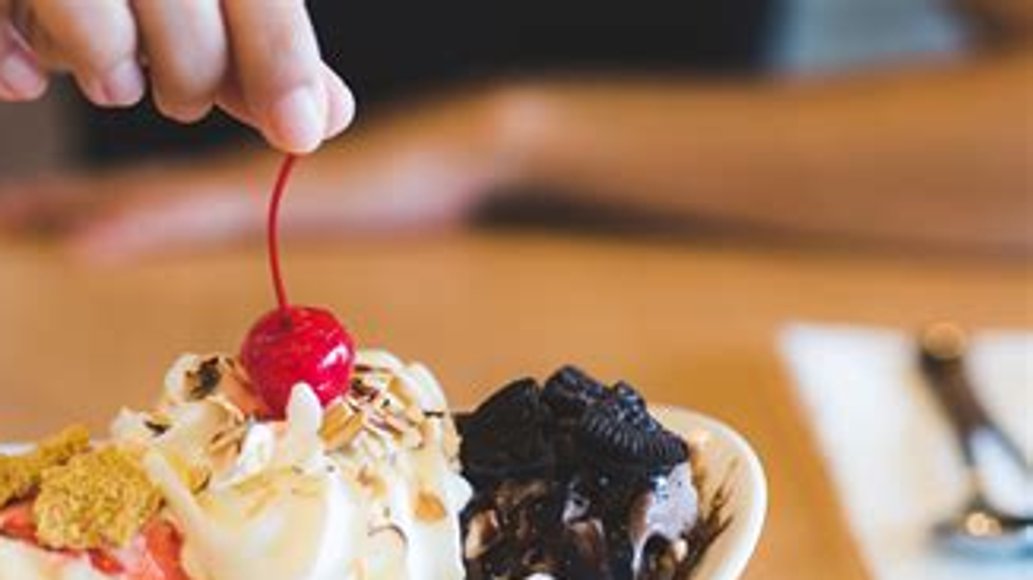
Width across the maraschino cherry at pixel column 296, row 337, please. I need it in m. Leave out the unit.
0.025
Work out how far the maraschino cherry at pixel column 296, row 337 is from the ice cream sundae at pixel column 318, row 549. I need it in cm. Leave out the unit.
6.3
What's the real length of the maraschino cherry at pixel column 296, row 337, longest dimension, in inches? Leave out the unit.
2.3
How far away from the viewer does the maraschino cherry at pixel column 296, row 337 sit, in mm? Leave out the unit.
576
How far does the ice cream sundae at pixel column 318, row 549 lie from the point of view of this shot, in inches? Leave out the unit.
21.1
